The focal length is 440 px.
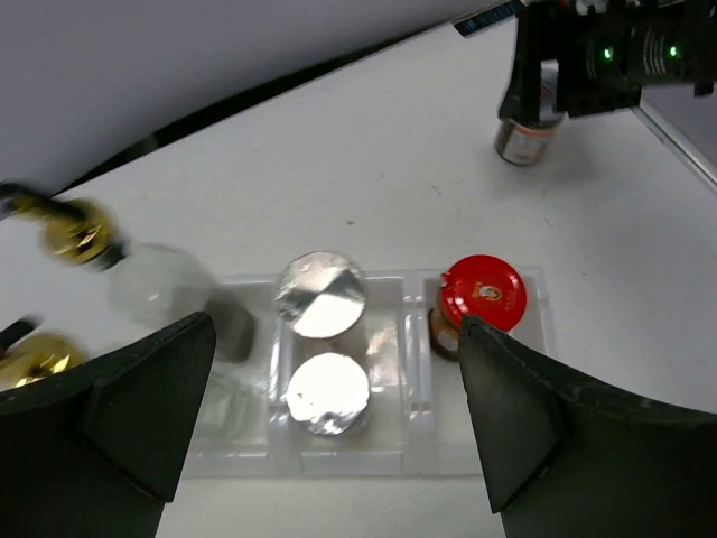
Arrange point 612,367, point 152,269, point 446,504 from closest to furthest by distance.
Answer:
1. point 152,269
2. point 446,504
3. point 612,367

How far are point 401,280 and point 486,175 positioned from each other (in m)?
0.213

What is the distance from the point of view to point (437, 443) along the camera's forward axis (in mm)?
426

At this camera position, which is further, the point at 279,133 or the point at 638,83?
the point at 279,133

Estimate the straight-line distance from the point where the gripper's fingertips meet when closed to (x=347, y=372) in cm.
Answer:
17.0

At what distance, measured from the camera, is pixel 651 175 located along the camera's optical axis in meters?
0.519

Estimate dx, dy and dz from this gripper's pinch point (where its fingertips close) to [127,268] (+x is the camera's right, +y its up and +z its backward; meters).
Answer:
(-0.130, 0.020, -0.117)

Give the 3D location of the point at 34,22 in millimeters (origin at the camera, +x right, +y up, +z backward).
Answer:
(-303, 240, -418)

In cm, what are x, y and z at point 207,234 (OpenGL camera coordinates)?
(-17.0, 4.6, -52.4)

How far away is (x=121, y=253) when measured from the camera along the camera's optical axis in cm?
25.4

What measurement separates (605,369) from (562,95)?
272mm

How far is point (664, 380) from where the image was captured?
43.8 cm

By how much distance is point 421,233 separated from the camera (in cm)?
51.0

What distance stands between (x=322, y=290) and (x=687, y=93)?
559mm

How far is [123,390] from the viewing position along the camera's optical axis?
9.1 cm

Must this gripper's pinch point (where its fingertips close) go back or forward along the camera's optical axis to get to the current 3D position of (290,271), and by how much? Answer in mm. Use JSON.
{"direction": "forward", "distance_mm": 184}

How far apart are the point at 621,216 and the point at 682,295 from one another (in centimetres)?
10.5

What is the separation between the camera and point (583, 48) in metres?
0.366

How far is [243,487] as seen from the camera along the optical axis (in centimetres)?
42.6

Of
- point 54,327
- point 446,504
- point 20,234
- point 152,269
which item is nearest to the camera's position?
point 152,269

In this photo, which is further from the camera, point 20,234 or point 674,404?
point 20,234

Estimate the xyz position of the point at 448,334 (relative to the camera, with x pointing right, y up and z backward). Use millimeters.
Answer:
(84, -52, -375)

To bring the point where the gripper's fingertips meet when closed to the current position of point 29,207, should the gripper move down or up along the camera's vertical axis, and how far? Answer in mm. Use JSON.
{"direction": "up", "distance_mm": 46}

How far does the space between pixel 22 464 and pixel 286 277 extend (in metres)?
0.269

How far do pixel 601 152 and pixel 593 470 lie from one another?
0.569 m

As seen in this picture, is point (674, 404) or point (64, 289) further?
point (64, 289)

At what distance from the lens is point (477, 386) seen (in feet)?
0.412
